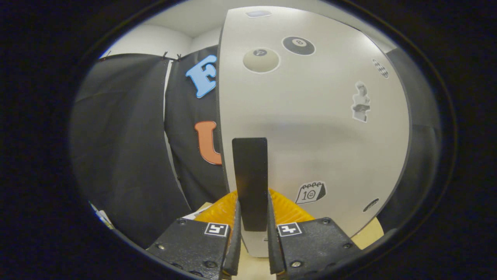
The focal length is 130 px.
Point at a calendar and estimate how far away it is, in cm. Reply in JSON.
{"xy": [310, 191], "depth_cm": 15.0}
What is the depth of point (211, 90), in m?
0.735
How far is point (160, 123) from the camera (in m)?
0.738
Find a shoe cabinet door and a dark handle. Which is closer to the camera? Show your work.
Shoe cabinet door: pixel (310, 128), depth ≈ 13.4 cm
Dark handle: pixel (250, 175), depth ≈ 11.3 cm
Depths: 11.3 < 13.4
Answer: dark handle
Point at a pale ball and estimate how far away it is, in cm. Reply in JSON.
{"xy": [261, 60], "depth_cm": 12.5}
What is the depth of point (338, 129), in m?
0.129
